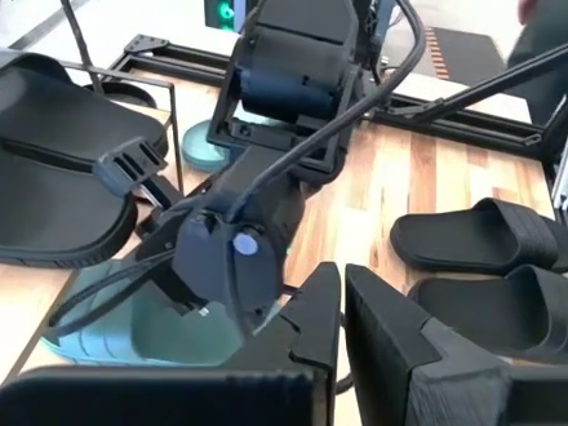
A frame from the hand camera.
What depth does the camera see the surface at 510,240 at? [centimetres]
Around 50.5 cm.
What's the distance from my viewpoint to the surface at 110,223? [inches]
About 12.6 in from the camera.
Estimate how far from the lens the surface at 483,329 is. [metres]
0.460 m, roughly.
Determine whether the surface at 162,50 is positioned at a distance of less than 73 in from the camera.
Yes.
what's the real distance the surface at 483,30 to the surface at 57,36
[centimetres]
roughly 249.3 cm
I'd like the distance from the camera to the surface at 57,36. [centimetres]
I'd estimate 237.1 cm.
